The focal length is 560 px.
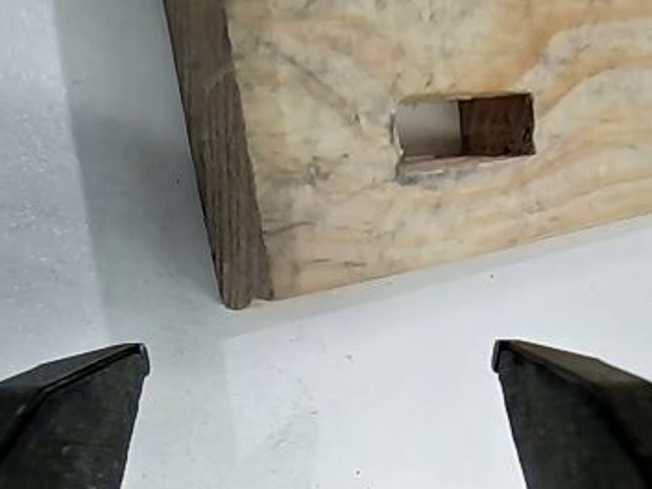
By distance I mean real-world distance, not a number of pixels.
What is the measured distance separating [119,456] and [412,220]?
0.068 metres

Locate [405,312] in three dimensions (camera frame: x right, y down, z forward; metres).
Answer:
(0.020, 0.018, 0.143)

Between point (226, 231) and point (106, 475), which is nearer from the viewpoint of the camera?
point (106, 475)

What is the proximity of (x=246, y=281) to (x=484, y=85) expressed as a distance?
0.208ft

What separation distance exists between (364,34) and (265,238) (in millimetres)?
42

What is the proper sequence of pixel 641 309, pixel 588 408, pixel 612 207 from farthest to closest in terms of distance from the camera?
pixel 641 309, pixel 612 207, pixel 588 408

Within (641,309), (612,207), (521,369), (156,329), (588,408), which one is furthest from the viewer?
(641,309)

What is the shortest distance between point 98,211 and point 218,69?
3.5cm

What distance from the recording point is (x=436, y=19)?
0.115 m

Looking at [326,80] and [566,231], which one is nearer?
[326,80]

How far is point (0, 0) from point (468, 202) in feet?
0.304

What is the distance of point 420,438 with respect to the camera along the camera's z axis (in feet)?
0.472

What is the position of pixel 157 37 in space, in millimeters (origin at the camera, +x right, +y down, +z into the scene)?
(-32, -39, 116)

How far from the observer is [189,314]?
0.378 feet

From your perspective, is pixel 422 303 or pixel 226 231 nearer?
pixel 226 231

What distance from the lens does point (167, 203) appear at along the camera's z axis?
114 millimetres

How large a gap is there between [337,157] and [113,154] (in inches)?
1.69

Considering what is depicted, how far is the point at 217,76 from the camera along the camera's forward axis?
0.335 feet

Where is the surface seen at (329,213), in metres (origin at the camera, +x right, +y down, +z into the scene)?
(0.001, -0.005, 0.103)

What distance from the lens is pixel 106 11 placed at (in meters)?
0.112

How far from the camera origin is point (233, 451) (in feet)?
0.390

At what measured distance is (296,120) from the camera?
100 mm

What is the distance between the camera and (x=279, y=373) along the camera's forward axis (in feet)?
0.410
